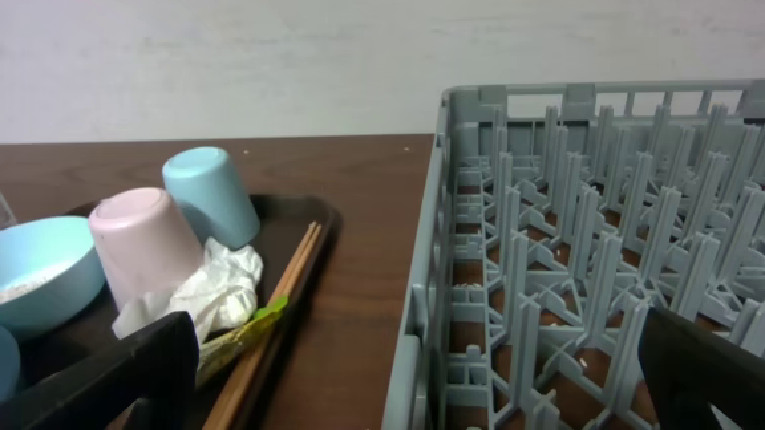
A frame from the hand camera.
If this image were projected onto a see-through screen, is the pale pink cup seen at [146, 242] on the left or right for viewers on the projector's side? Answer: left
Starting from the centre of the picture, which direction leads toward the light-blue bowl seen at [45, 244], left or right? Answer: left
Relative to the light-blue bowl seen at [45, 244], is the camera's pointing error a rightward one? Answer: yes
